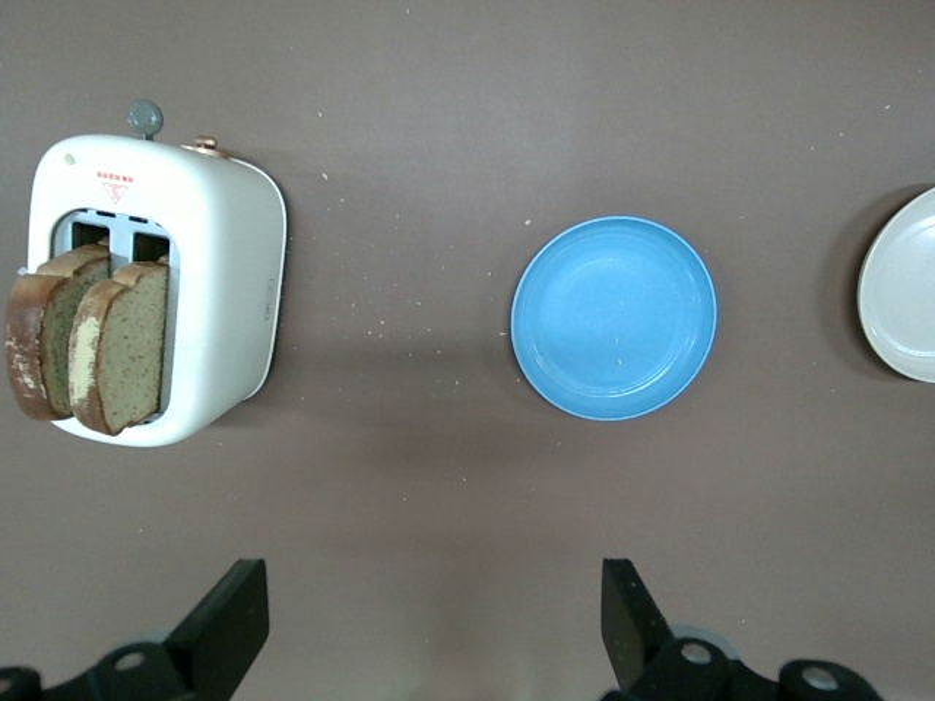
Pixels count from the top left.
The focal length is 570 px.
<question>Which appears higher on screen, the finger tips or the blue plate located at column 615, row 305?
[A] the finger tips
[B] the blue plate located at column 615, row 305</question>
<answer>B</answer>
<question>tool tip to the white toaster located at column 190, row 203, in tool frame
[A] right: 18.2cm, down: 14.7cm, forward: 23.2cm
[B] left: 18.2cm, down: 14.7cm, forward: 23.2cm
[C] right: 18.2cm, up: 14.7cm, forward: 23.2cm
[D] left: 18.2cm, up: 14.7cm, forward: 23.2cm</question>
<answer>D</answer>
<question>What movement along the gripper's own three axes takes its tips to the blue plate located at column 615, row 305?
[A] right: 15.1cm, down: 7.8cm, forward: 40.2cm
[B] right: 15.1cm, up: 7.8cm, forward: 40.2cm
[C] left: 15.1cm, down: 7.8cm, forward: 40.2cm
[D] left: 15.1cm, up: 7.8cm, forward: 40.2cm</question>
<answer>B</answer>
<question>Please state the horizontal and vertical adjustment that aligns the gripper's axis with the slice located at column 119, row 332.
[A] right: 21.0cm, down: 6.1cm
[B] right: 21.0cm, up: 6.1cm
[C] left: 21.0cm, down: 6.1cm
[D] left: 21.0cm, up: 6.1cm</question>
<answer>D</answer>
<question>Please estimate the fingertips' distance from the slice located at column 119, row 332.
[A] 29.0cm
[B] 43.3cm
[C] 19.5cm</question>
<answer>A</answer>
